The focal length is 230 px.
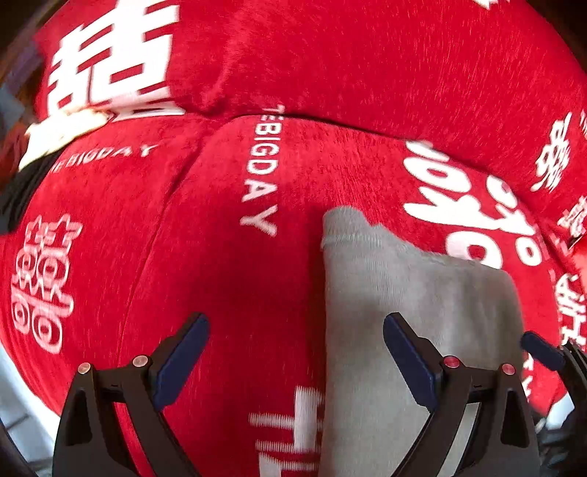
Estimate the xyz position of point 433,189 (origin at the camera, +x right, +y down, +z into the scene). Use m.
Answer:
(0.184, -0.079, 0.248)

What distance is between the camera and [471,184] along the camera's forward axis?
26.7 centimetres

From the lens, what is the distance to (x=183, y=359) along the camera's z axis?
0.266ft

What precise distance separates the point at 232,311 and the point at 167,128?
0.304 metres

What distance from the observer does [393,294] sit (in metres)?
0.136

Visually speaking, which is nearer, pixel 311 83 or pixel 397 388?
pixel 397 388

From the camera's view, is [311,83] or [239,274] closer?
[239,274]

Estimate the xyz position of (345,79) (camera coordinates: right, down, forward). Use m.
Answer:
(0.064, -0.212, 0.215)

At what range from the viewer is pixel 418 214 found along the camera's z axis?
22.3 cm

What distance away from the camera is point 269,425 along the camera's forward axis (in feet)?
0.416

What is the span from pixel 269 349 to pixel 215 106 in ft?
1.100

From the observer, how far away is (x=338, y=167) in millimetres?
245

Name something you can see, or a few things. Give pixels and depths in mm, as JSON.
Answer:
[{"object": "grey garment", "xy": [421, 293], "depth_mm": 141}, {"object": "red cover", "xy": [228, 278], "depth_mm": 175}]

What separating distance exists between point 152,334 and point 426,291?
0.731 ft

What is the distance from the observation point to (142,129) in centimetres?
26.2

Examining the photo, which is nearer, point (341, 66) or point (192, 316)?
point (192, 316)

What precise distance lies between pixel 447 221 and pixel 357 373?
214 millimetres

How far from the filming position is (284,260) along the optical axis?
0.605 feet
